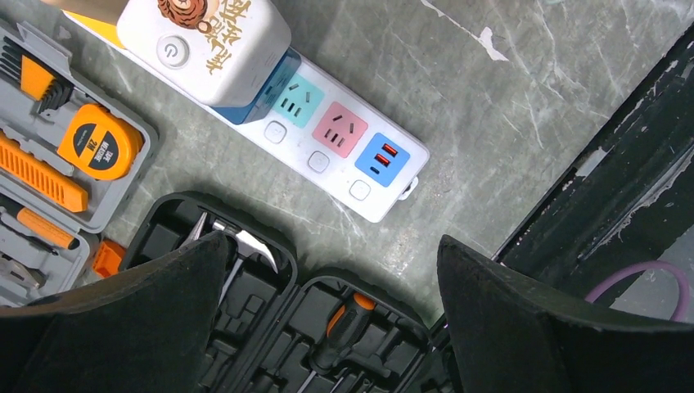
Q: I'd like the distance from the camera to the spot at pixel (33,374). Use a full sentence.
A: Relative to the camera, the spot at pixel (33,374) sits at a depth of 60 mm.
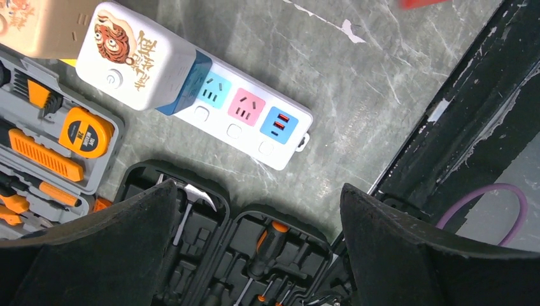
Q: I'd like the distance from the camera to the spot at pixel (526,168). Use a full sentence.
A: Relative to the camera, the spot at pixel (526,168) sits at a depth of 331 mm.
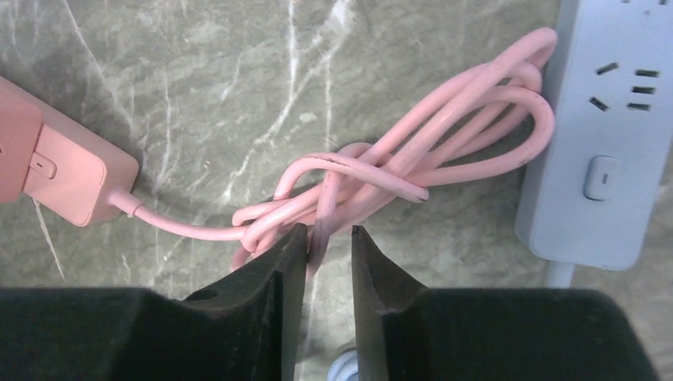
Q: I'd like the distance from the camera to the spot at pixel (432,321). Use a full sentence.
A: Relative to the camera, the spot at pixel (432,321) sits at a depth of 33 mm.
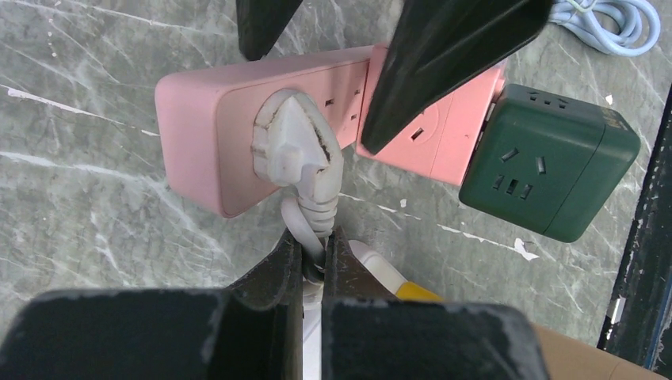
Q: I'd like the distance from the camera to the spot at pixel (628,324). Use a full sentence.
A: Relative to the camera, the spot at pixel (628,324) sits at a depth of 355 mm.
